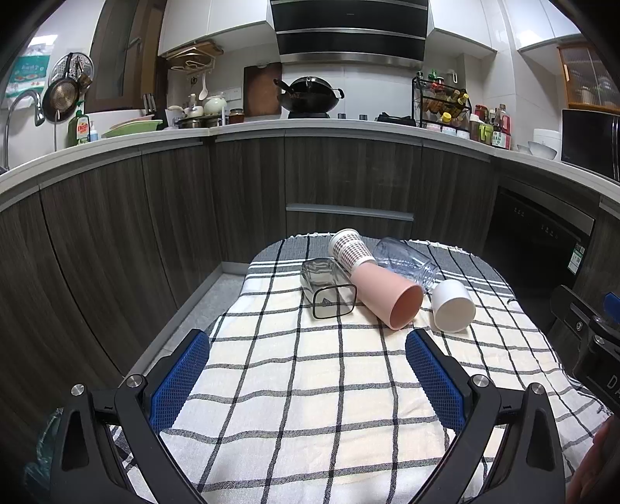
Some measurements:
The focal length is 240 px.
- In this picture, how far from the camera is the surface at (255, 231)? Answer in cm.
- 118.7 cm
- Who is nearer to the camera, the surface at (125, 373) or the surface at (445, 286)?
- the surface at (445, 286)
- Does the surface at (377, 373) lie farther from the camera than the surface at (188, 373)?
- yes
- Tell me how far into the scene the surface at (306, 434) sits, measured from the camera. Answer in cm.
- 19.2 cm
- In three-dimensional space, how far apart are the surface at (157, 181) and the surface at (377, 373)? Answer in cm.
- 89.2 cm
